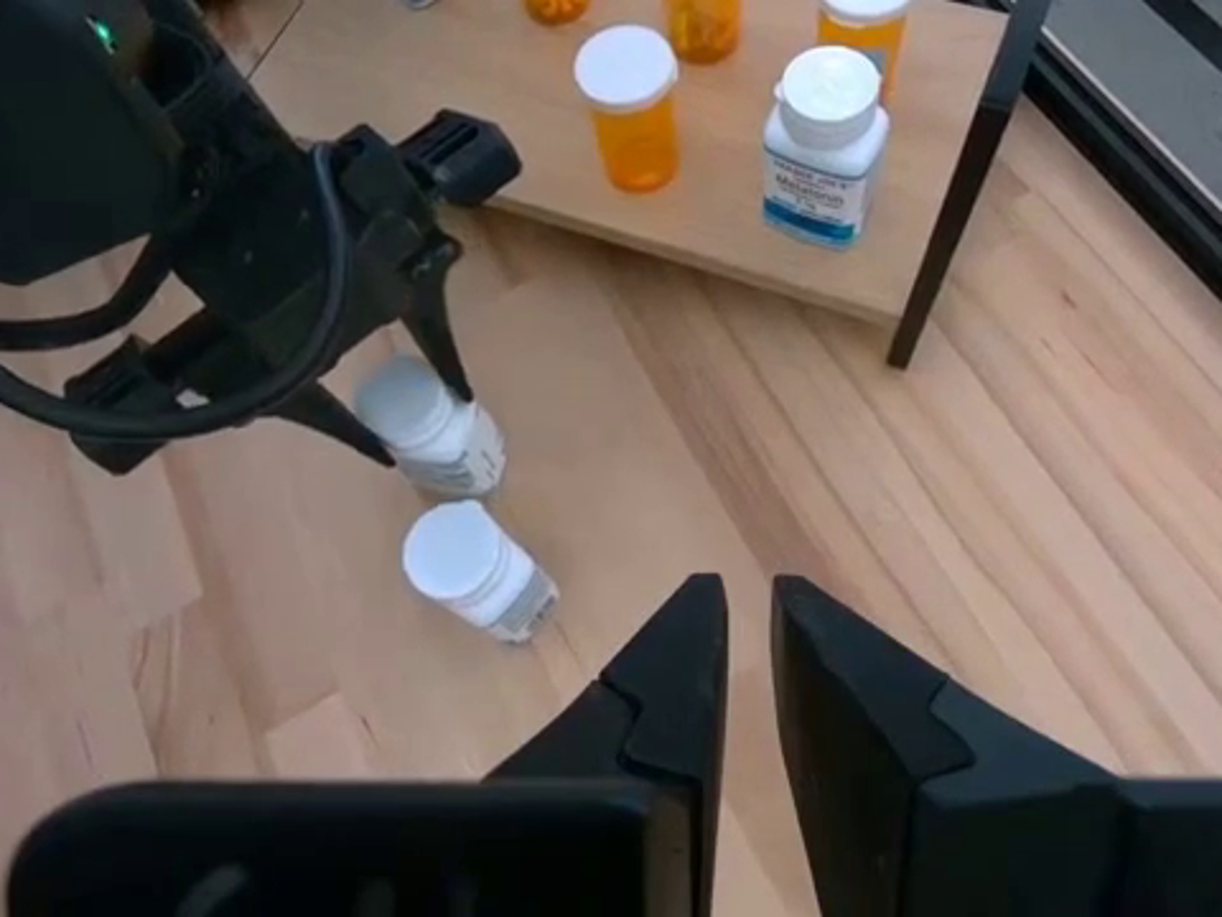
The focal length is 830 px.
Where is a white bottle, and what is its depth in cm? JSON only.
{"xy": [826, 131], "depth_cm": 33.1}
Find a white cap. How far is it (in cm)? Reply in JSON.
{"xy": [622, 62], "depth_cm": 36.7}
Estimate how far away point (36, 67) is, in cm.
16.8
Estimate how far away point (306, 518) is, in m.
0.425
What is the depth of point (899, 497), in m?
0.402
